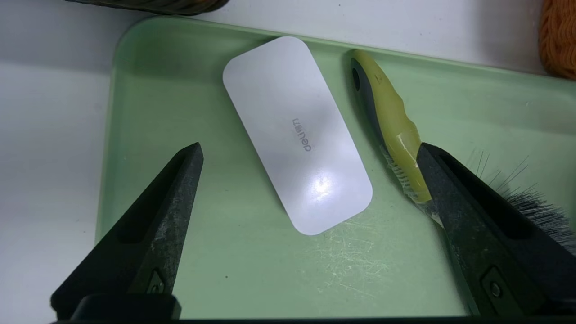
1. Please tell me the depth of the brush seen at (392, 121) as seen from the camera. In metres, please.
0.199 metres.
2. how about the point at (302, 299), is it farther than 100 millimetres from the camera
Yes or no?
yes
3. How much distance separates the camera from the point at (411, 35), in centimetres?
It's about 23.0 centimetres away.
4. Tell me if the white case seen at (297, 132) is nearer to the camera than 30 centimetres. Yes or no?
yes
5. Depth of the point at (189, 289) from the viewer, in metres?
The camera is 0.217 metres from the point at (189, 289).
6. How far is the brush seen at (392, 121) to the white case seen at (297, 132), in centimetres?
It's about 6.6 centimetres.
